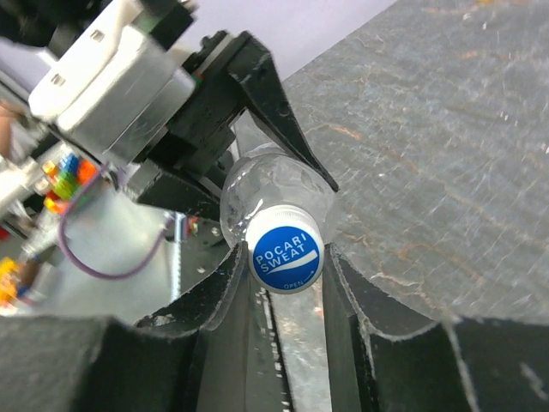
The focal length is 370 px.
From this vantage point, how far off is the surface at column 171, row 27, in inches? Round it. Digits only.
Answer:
5
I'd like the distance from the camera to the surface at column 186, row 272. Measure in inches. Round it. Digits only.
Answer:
19
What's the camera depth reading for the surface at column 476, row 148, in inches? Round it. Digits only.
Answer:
14
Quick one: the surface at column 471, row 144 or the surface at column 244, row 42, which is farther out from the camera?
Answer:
surface at column 471, row 144
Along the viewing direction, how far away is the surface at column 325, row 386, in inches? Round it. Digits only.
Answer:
11
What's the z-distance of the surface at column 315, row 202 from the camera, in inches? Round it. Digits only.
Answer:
7
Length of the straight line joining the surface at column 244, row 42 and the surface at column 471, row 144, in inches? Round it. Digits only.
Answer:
11
